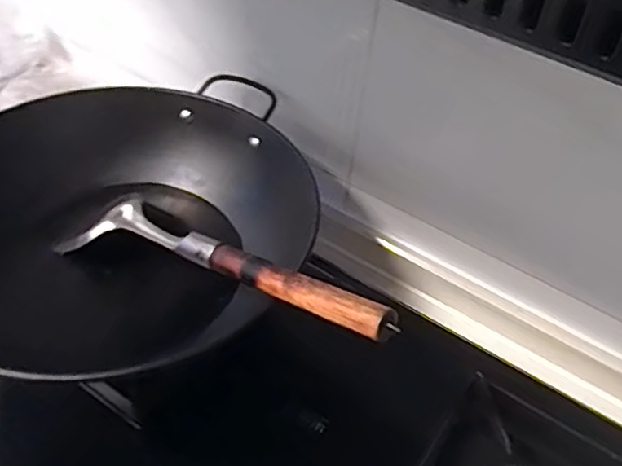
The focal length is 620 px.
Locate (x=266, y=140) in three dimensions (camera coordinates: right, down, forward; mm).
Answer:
(-48, -99, 663)

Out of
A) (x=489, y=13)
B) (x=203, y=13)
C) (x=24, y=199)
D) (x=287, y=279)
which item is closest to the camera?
(x=287, y=279)

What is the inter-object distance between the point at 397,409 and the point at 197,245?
23.5cm

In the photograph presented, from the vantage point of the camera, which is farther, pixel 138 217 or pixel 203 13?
pixel 203 13

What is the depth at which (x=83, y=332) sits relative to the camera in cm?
61.4

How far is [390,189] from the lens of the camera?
2.311ft

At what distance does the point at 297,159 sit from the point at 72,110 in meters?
0.244

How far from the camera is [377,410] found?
1.856 ft

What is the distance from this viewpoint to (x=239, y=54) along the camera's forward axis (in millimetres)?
878

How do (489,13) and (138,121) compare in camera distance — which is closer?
(489,13)

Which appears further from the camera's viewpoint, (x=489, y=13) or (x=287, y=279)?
(x=489, y=13)

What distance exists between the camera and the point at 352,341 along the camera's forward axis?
560 mm

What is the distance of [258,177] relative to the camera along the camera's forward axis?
658 millimetres

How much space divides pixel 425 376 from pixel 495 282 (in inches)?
7.57

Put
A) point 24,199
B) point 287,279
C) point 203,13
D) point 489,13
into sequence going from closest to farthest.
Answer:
1. point 287,279
2. point 489,13
3. point 24,199
4. point 203,13

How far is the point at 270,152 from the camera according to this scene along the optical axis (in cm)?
65.6

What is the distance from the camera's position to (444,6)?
58.8 cm

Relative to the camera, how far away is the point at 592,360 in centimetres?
70.7

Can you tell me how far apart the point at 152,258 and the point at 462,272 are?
35.7cm

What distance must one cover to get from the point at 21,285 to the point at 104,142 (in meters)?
0.176

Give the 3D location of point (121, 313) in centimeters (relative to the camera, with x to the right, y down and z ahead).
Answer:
(-18.8, 7.9, 61.5)

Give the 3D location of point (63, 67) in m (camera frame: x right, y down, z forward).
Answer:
(-0.358, -0.240, 0.900)

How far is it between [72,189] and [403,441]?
43.0 centimetres
